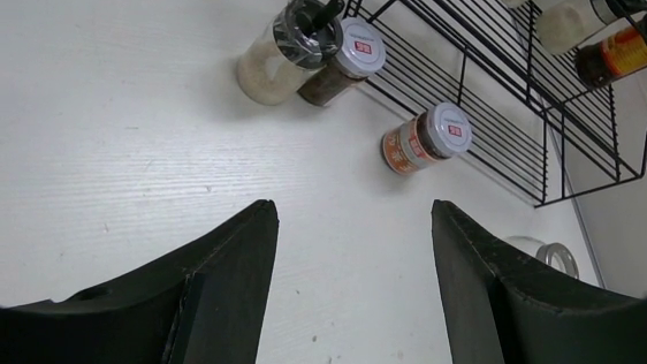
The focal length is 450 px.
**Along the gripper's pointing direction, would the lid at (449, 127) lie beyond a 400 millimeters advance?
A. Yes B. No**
B

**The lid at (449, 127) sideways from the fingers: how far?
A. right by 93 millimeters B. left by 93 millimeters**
A

